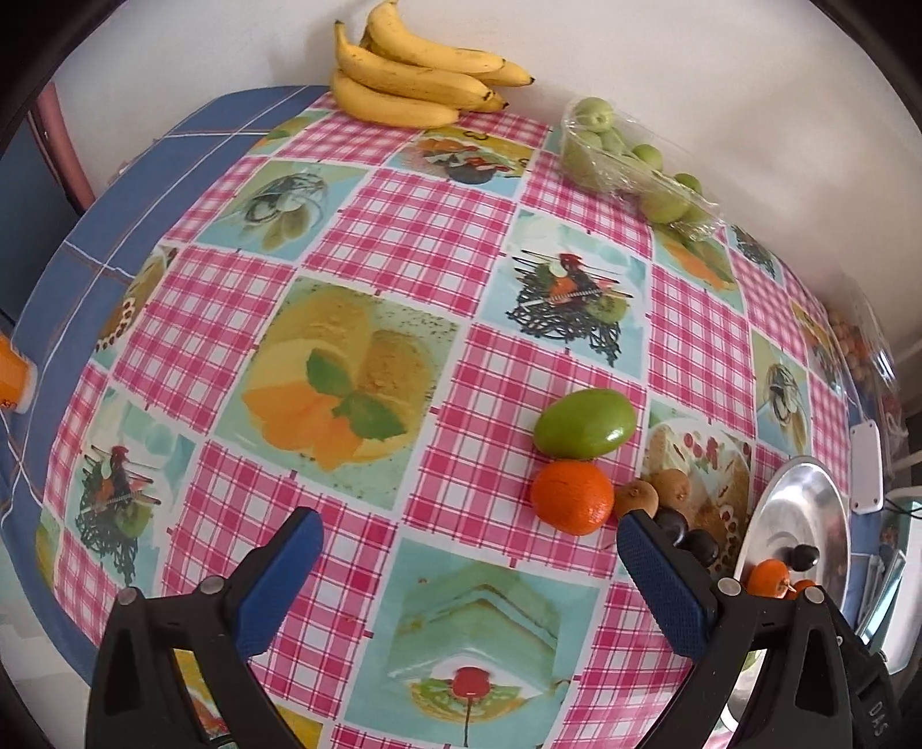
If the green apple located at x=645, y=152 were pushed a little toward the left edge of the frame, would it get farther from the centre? No.
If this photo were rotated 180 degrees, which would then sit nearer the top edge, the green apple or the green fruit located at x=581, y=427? The green fruit.
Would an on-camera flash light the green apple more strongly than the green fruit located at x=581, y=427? No.
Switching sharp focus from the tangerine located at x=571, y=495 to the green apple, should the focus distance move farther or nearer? Farther.
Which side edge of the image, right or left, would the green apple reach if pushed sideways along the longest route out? Left.
